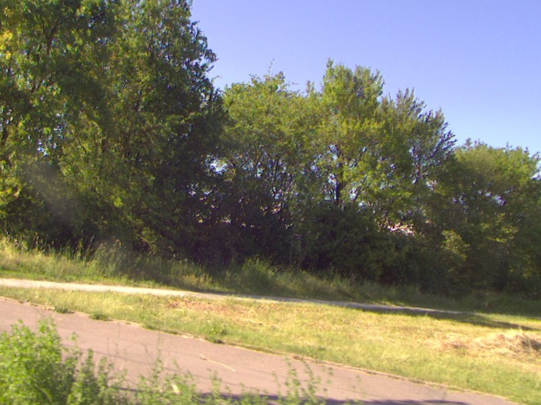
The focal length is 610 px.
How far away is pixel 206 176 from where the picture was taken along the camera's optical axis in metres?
27.6

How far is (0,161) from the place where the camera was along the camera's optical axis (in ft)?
65.2

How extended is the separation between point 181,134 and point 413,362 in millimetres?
18916

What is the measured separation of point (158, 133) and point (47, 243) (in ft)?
23.0

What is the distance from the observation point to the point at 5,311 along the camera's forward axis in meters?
9.27

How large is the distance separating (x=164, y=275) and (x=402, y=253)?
12.1m

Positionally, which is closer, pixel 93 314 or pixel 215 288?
pixel 93 314

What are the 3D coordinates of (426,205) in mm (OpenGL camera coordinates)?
(8201, -245, -34559)

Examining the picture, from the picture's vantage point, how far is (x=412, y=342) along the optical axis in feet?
39.0

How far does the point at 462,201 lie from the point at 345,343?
111 ft

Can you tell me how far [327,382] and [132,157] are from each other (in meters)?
18.0

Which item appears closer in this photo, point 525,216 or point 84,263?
point 84,263

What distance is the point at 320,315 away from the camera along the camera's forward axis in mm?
14518

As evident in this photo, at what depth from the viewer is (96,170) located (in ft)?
70.9

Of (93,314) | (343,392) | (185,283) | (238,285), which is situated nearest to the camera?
(343,392)

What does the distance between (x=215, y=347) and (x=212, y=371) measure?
154 centimetres

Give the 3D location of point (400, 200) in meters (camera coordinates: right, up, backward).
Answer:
(6.31, 0.02, -31.67)

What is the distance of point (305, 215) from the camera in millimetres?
25766

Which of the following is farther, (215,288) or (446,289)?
(446,289)

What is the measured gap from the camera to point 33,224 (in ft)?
58.3

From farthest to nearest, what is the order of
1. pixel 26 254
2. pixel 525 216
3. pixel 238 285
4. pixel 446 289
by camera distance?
1. pixel 525 216
2. pixel 446 289
3. pixel 238 285
4. pixel 26 254

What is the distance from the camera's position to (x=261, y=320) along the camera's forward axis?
39.9 feet

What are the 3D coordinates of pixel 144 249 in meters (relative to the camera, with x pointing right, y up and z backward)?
(-5.03, -1.80, -23.93)
